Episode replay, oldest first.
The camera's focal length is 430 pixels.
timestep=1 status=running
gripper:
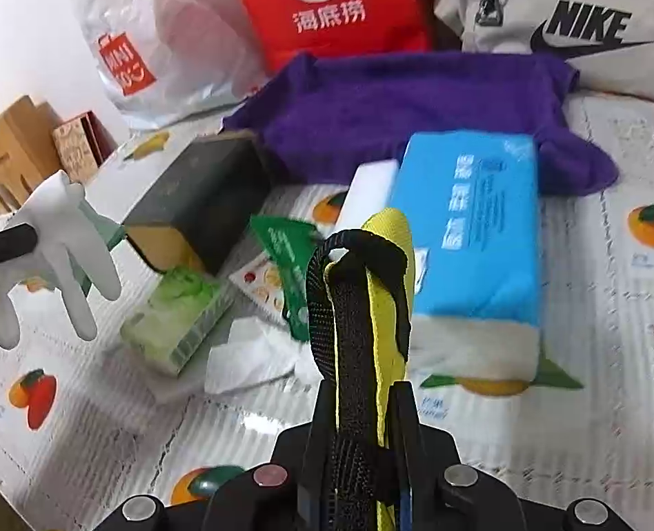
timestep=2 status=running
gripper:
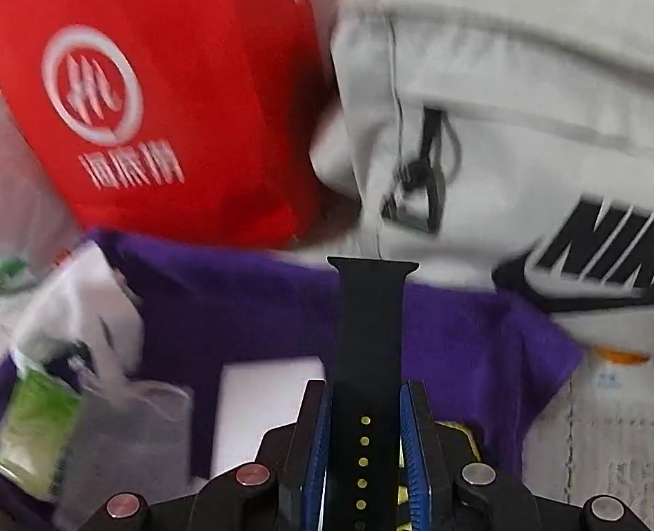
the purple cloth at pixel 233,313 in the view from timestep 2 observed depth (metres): 0.27
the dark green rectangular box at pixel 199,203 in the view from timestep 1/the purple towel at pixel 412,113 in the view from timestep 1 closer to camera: dark green rectangular box
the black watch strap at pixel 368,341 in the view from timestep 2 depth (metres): 0.13
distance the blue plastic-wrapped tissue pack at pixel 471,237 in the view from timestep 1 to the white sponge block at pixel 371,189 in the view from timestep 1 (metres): 0.08
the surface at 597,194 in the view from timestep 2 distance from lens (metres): 0.16
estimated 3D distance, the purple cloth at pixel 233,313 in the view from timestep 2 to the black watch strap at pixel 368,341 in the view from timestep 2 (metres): 0.16
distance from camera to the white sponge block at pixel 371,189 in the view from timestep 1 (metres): 0.27
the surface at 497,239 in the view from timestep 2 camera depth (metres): 0.19
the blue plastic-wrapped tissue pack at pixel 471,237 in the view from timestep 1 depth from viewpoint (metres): 0.20
